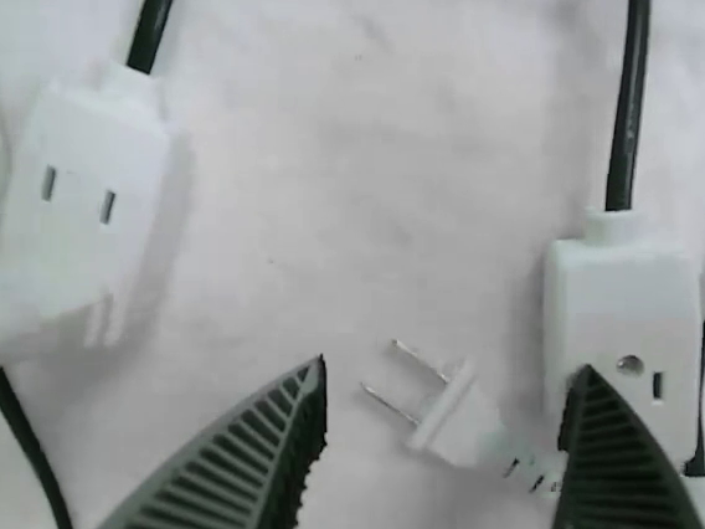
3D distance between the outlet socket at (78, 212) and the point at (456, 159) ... 8.4 cm.
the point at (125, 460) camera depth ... 15.3 cm.
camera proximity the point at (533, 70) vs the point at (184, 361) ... The point at (533, 70).
